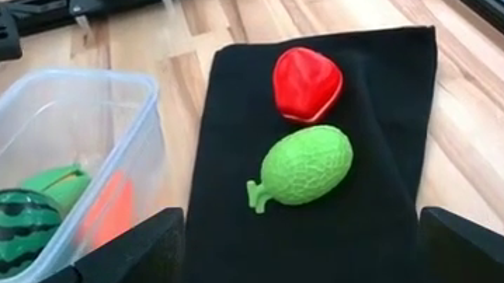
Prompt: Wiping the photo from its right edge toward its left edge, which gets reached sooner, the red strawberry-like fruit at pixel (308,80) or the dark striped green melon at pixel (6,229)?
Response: The red strawberry-like fruit.

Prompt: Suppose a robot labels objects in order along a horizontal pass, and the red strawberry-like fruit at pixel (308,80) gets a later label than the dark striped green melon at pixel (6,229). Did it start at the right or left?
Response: Left.

